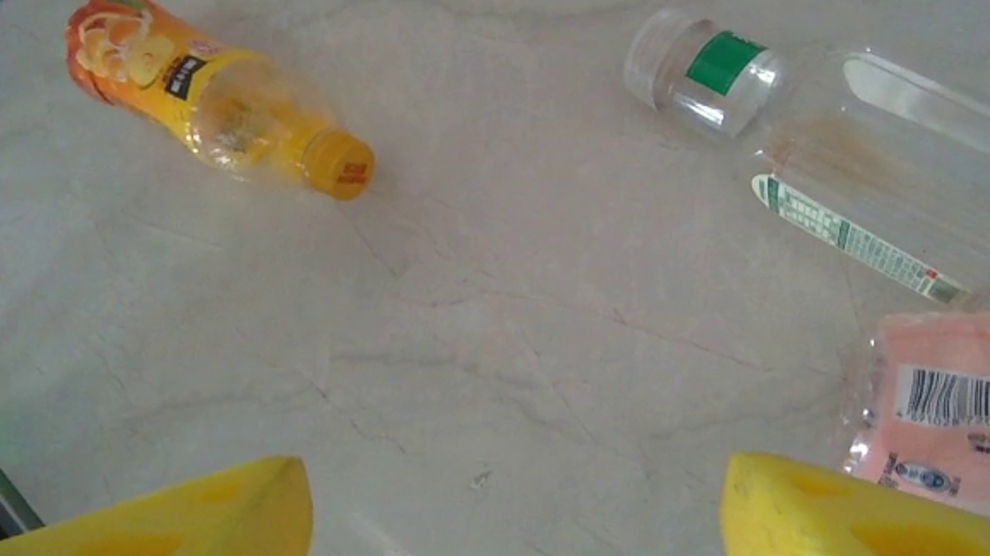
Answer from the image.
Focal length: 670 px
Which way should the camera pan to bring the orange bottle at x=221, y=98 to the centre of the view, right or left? Left
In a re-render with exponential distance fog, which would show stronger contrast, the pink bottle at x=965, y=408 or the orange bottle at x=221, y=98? The pink bottle
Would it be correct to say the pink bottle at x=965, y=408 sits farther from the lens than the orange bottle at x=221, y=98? No
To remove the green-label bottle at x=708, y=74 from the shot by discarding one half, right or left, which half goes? Right
